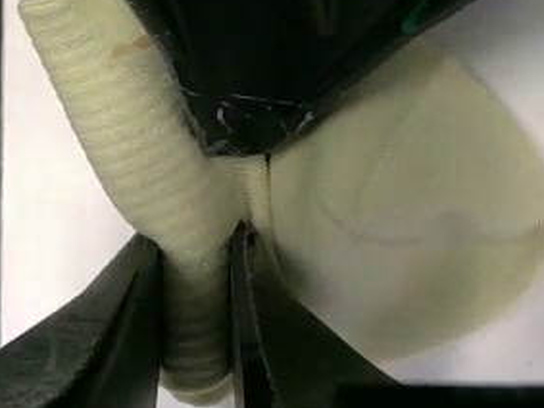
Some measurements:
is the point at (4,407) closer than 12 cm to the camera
Yes.
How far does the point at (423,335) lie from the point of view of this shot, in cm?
Looks like 15.1 cm.
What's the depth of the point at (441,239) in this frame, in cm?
The depth is 14.3 cm.
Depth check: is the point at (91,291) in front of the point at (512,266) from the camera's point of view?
Yes.
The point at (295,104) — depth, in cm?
11.9 cm or so.
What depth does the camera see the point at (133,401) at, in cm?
Estimated at 11.4 cm.
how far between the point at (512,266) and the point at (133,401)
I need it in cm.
Close to 7.3 cm.
